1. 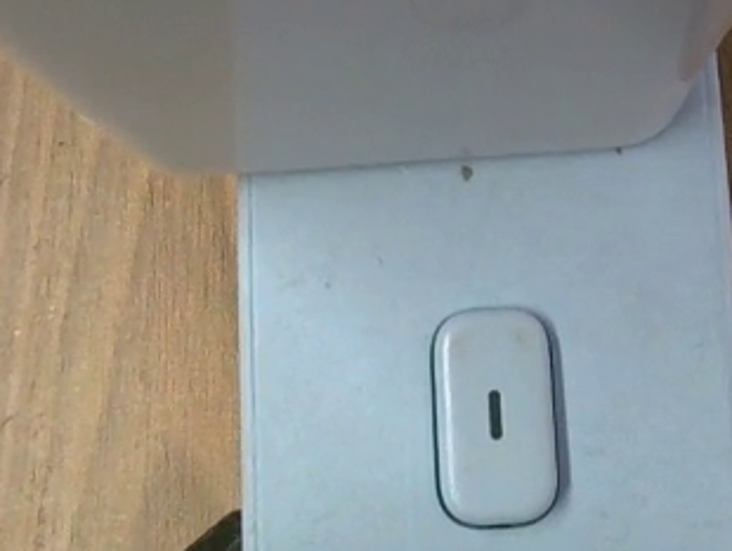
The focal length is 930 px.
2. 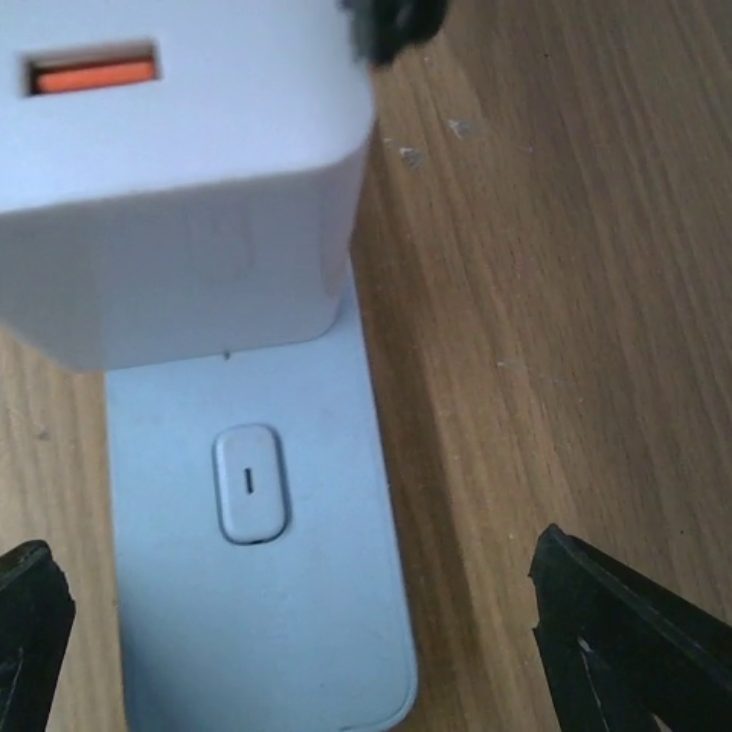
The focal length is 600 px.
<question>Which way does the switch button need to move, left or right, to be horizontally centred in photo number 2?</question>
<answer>right</answer>
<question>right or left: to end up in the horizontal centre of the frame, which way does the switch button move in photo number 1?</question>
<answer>left</answer>
